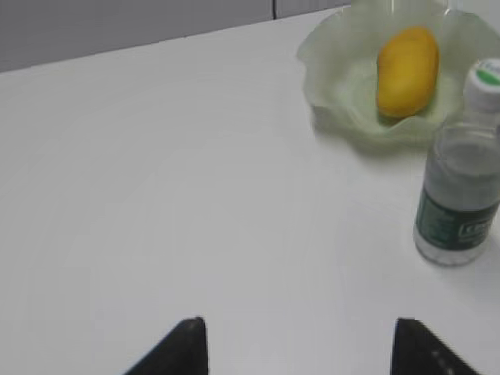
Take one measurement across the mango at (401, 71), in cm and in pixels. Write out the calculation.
Real span ≈ 5.9 cm
Endpoints: (378, 71), (437, 72)
Apparent span = sqrt((437 - 378)^2 + (72 - 71)^2) = 59 px
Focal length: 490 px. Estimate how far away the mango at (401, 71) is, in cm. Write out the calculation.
Distance from the camera = focal length * real span / apparent span = 490 * 5.9 / 59 = 49.0 cm
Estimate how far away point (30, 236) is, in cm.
47.2
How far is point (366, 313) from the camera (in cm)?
39.3
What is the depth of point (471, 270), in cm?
40.9
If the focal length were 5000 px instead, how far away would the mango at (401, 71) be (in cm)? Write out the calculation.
Distance from the camera = focal length * real span / apparent span = 5000 * 5.9 / 59 = 500.0 cm
